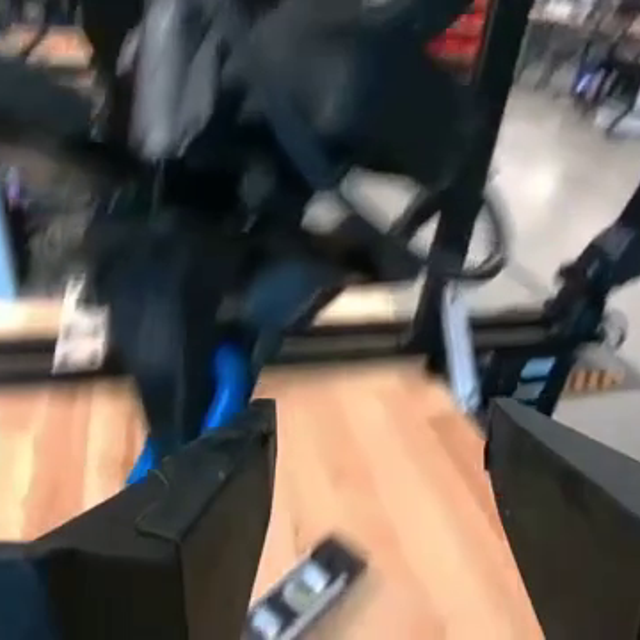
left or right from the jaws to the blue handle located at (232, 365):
left
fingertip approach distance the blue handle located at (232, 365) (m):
0.067
